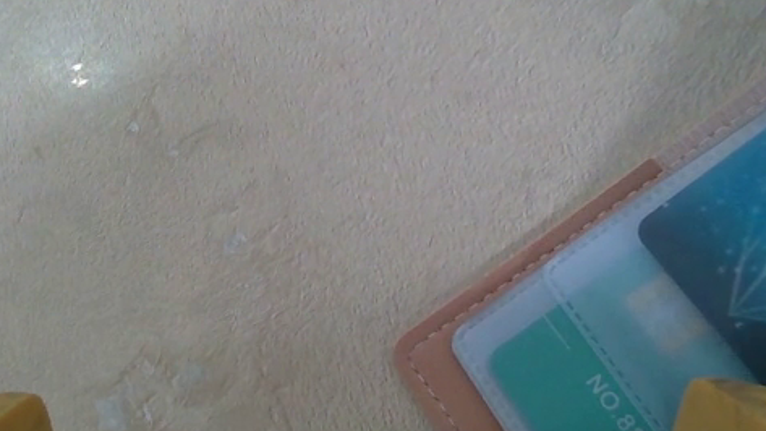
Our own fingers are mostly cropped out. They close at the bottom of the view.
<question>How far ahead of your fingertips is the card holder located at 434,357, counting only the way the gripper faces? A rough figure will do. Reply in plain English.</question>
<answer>The axial distance from the jaws to the card holder located at 434,357 is 2 cm.</answer>
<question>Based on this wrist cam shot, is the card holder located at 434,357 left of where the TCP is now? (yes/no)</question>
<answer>No</answer>
